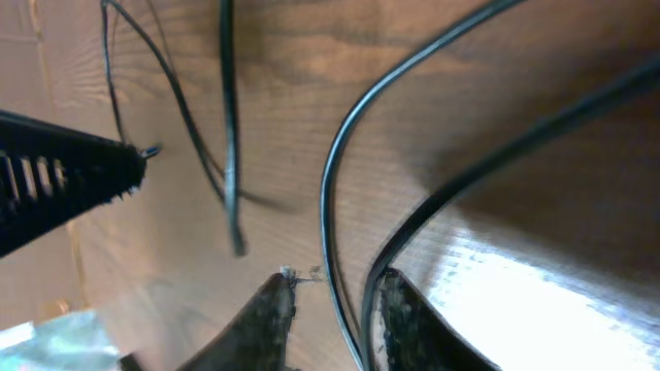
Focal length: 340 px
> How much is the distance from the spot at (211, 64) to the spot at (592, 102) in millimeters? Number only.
198
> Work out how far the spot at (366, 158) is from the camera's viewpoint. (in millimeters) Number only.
137
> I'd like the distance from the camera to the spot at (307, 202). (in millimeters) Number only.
167
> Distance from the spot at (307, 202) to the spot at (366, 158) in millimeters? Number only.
44
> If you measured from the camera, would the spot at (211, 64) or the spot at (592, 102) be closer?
spot at (592, 102)
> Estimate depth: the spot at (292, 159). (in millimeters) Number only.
170
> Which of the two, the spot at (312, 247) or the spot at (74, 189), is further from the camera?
spot at (312, 247)
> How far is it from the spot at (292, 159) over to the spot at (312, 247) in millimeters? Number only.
46
